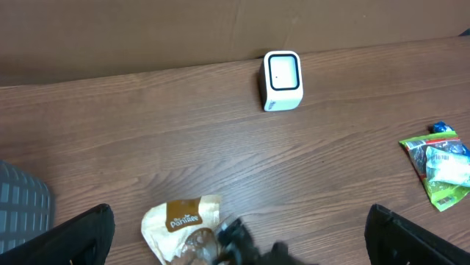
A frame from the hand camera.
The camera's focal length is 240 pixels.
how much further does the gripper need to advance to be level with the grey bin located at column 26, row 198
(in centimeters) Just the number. 20.7
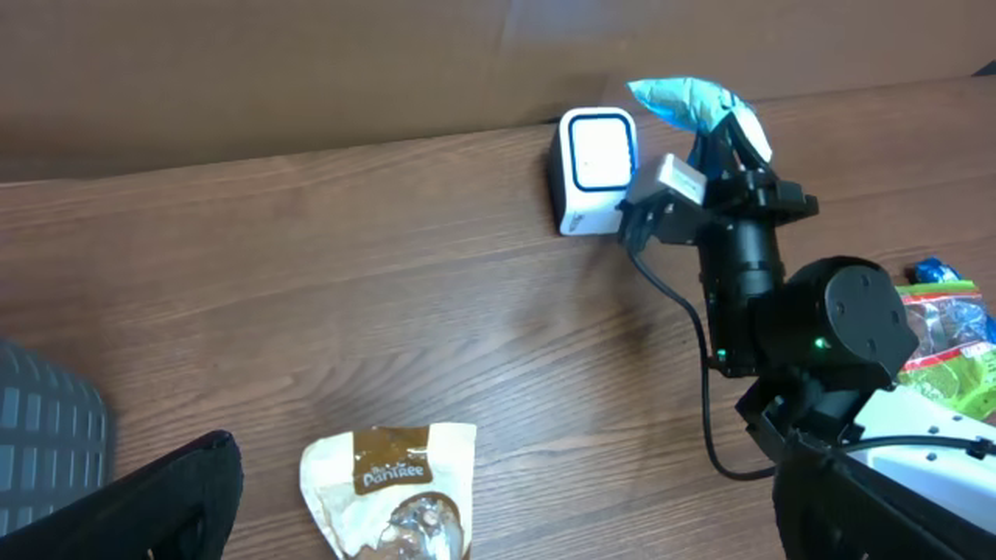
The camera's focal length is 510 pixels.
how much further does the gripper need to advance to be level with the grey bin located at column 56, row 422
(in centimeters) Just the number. 20.6
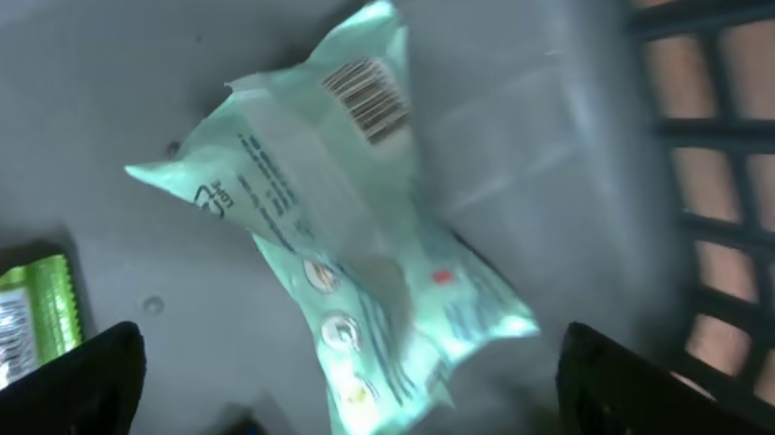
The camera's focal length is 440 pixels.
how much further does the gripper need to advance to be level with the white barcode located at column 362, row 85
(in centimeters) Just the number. 5.5
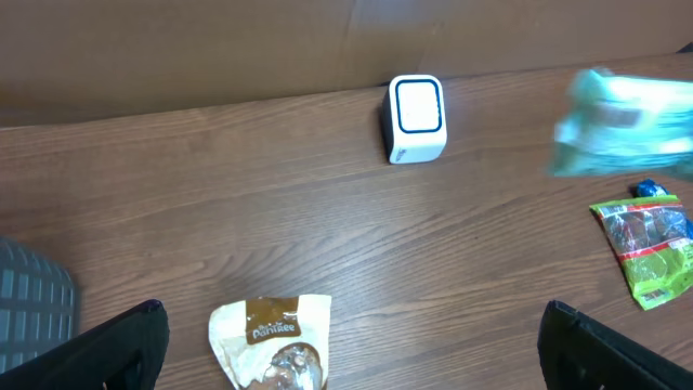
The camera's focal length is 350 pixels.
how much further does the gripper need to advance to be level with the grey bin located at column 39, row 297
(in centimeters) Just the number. 20.4
